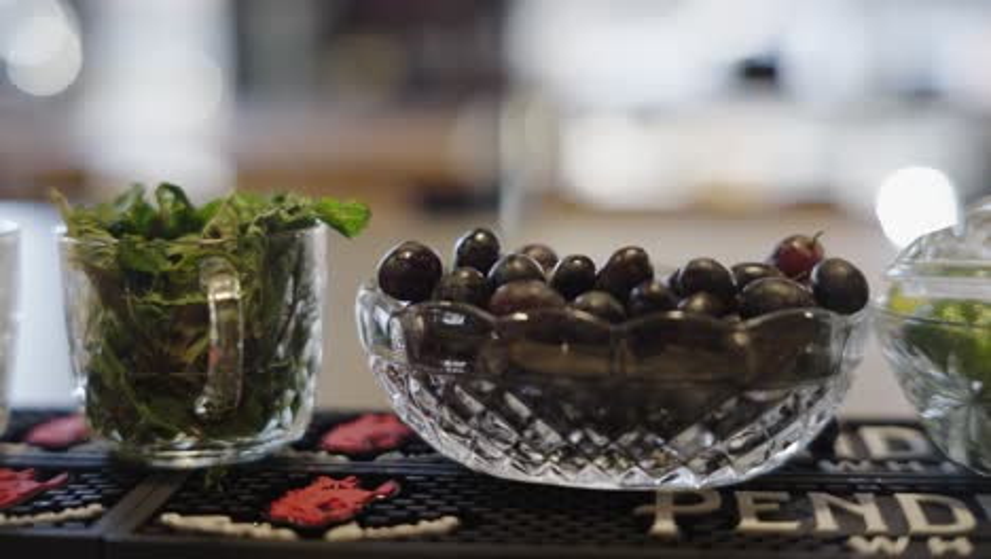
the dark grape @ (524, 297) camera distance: 63.4 cm
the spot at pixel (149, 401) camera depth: 69.1 cm
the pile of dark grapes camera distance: 65.4 cm
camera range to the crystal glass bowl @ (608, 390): 62.5 cm
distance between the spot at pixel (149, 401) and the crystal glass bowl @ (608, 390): 17.4 cm
